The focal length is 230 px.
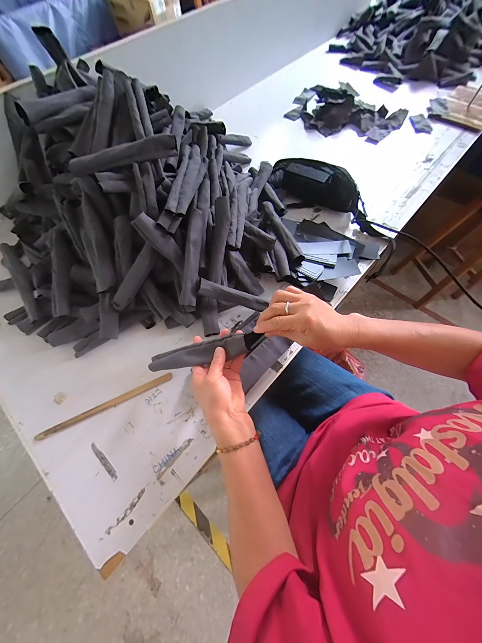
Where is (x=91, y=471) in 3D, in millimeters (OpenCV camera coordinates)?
(-269, 270, 413)

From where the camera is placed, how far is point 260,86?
41.28 inches

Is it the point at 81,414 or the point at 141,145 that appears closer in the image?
the point at 141,145

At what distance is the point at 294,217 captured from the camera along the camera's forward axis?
67.7 cm

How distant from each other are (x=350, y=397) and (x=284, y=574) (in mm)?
316

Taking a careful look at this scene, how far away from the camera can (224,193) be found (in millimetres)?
550

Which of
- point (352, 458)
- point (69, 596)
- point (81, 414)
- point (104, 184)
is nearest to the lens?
point (352, 458)

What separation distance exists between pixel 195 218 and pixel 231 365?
0.286 m

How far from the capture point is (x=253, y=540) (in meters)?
0.278

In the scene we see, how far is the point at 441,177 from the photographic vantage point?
28.85 inches

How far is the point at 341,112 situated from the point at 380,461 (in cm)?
111.2

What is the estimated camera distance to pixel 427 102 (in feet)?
3.173

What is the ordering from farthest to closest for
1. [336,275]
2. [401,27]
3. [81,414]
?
[401,27] → [336,275] → [81,414]

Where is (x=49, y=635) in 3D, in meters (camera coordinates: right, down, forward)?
(-0.735, 1.205, 0.878)

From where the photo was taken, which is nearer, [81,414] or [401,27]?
[81,414]

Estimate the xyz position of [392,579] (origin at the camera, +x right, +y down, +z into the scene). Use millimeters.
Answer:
(117, 198, 176)

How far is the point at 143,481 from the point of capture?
40.3 cm

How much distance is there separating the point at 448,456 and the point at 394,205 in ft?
2.316

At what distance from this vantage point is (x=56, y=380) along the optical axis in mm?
491

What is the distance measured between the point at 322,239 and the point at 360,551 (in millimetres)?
589

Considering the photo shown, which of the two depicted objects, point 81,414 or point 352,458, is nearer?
point 352,458

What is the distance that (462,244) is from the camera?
126.9 cm

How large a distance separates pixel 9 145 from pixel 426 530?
3.469 feet
